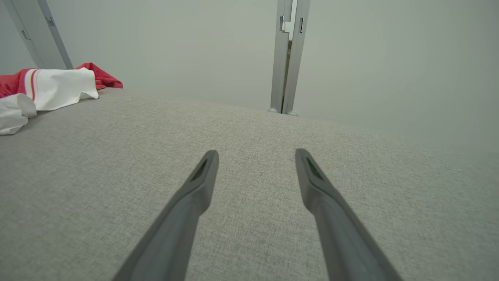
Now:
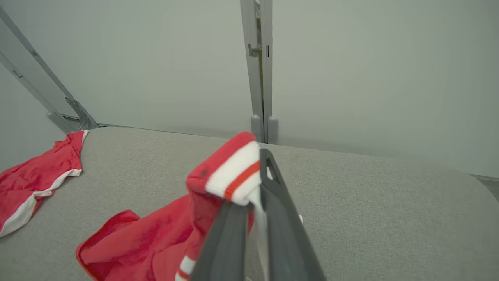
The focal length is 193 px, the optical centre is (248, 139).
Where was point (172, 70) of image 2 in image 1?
[189, 47]
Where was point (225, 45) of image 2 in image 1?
[254, 16]
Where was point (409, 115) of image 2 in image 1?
[459, 119]
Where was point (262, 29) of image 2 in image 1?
[298, 0]
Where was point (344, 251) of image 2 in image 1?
[462, 237]
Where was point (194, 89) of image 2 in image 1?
[209, 72]
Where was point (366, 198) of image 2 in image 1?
[460, 172]
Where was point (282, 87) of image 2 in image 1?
[311, 73]
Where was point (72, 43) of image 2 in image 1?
[91, 11]
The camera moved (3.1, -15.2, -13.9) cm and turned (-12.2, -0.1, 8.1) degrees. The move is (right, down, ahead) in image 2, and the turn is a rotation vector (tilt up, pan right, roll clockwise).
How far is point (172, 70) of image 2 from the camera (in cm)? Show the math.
Match in image 1: (189, 47)
Lens distortion: small
With the camera's turn undone = (189, 47) rotated by (12.2, 0.1, -8.1) degrees = (164, 1)
Parallax in y = 1 - 70 = -69 px
Pixels from centre = 1 - 139 = -138 px
Depth = (focal length × move down - pixels from centre × move ahead) / parallax = (193 × (-15.2) - (-138) × (-13.9)) / (-69) = (-2933.6 - 1918.2) / (-69) = -4851.8 / (-69) = 70.3 cm
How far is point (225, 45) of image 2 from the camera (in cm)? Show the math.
Match in image 1: (254, 16)
Lens distortion: small
With the camera's turn undone = (254, 16) rotated by (12.2, 0.1, -8.1) degrees = (232, -51)
Parallax in y = -51 - 45 = -96 px
Pixels from centre = -51 - 139 = -190 px
Depth = (focal length × move down - pixels from centre × move ahead) / parallax = (193 × (-15.2) - (-190) × (-13.9)) / (-96) = (-2933.6 - 2641) / (-96) = -5574.6 / (-96) = 58.1 cm
